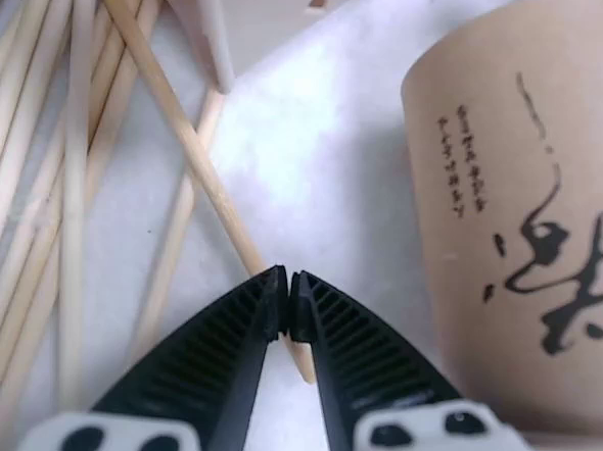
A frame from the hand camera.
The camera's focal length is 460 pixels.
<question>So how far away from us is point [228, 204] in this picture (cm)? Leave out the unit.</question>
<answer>14.0</answer>
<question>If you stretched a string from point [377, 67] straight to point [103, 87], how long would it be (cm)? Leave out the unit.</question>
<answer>8.5</answer>
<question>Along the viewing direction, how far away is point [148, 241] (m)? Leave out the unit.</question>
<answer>0.141</answer>
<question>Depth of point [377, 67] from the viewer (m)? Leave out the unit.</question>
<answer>0.147</answer>
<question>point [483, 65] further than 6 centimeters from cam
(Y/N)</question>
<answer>Y</answer>
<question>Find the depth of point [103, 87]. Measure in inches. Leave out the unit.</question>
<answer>5.6</answer>
